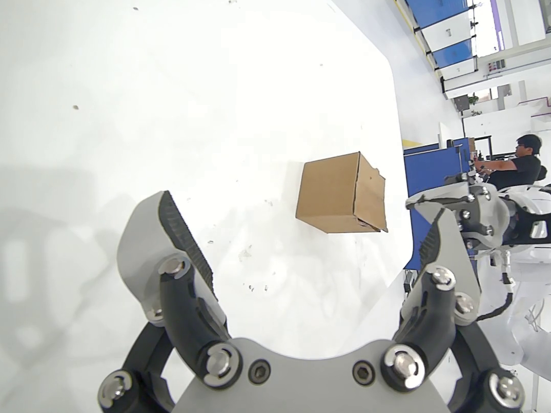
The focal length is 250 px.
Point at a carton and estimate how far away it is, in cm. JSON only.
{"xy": [329, 200], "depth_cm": 28.8}
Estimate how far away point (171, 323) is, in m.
0.064
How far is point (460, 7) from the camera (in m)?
3.799
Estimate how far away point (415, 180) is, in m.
1.214
